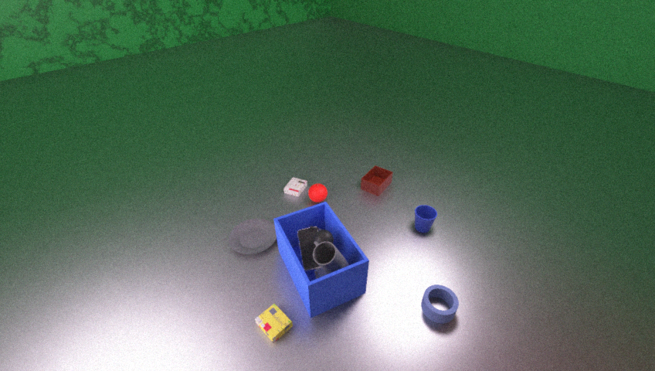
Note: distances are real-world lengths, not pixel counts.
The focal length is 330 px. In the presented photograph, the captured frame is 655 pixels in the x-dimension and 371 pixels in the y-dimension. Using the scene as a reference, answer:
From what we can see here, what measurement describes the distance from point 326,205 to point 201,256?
0.504 meters

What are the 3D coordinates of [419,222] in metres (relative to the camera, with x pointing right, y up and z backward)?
(0.356, -0.143, -1.265)

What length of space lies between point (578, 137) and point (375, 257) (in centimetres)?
151.2

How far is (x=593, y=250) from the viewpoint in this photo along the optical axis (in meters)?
1.217

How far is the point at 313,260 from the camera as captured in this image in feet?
3.580

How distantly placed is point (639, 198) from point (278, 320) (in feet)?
5.364

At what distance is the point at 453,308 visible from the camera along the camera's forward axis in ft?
3.237

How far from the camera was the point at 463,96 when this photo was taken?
232.5 cm

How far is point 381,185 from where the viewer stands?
145.4 cm

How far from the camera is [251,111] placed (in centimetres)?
216.7

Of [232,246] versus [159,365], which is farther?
[232,246]

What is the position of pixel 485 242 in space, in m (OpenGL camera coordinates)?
(0.608, -0.218, -1.253)

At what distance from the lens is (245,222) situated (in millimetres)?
1328

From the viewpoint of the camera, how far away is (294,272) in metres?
1.047

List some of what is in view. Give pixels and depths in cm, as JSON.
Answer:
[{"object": "cup", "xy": [426, 214], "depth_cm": 131.3}, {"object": "box", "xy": [273, 322], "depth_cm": 97.8}]

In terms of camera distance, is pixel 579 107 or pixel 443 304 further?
pixel 579 107

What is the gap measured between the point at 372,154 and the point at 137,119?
1532mm

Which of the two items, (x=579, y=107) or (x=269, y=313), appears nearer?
(x=269, y=313)
